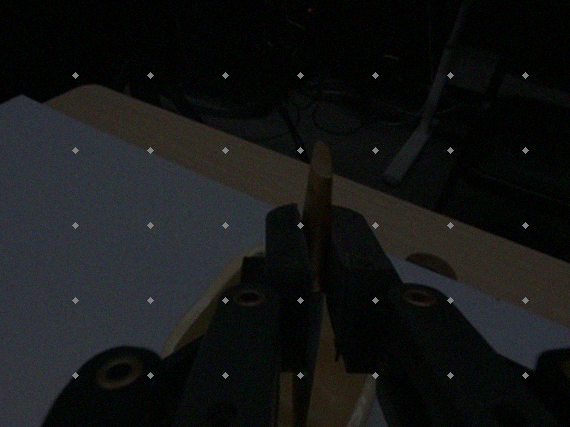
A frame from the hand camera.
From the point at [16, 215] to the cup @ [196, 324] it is 28 cm.
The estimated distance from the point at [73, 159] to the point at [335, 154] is 125 cm.
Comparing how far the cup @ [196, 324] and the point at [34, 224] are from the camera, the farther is the point at [34, 224].
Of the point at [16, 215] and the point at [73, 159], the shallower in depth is the point at [16, 215].
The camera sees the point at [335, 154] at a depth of 157 cm.
